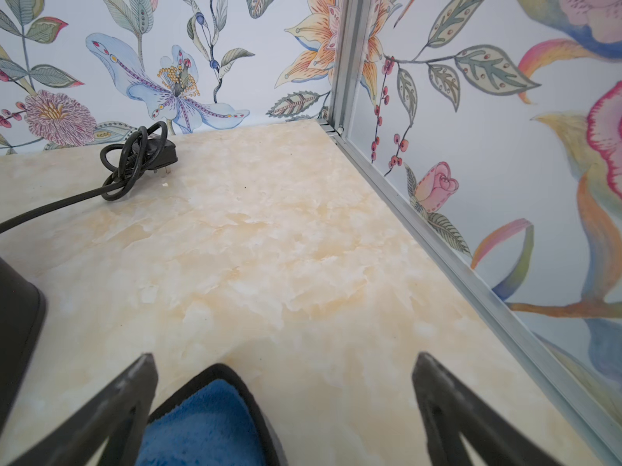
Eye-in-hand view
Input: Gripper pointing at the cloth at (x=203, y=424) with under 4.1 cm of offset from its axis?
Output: no
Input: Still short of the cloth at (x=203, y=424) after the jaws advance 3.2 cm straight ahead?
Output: no
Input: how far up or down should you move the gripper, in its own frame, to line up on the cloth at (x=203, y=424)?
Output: 5.7 cm down
